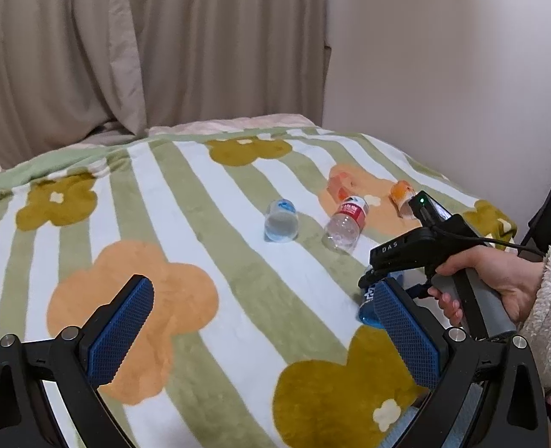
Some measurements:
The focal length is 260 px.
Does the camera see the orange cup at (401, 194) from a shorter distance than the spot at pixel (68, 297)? no
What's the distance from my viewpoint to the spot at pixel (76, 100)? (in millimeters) It's about 663 mm away.
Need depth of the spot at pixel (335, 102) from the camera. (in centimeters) Approximately 123.5 cm.
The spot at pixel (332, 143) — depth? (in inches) Maybe 33.3 in.
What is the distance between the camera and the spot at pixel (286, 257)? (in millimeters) I'd estimate 479 mm.
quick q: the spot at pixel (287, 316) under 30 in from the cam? yes
